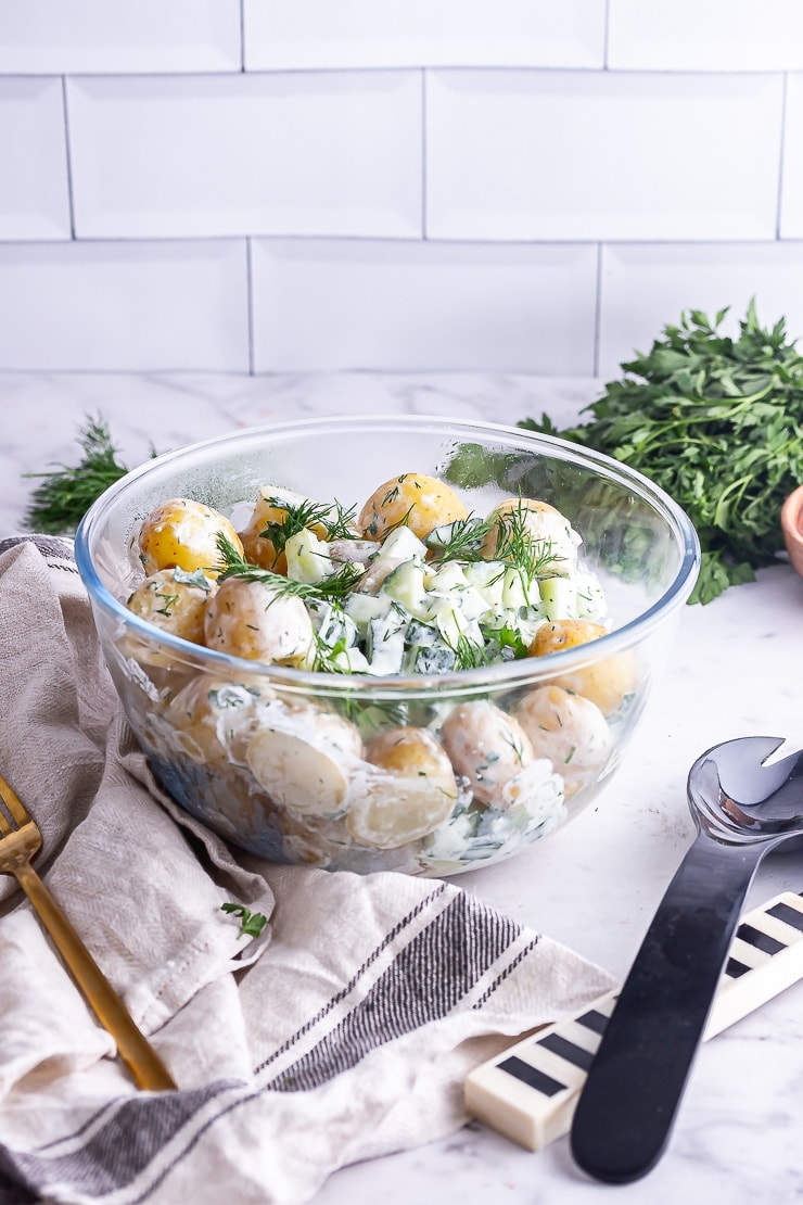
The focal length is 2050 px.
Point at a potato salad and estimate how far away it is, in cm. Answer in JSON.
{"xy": [381, 635], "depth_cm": 76.1}
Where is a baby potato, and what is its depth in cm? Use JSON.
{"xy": [403, 789], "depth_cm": 71.7}
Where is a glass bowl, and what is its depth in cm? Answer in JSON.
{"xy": [457, 721], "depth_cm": 71.7}
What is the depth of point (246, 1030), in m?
0.704
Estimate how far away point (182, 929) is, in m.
0.729
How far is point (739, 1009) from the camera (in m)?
0.704
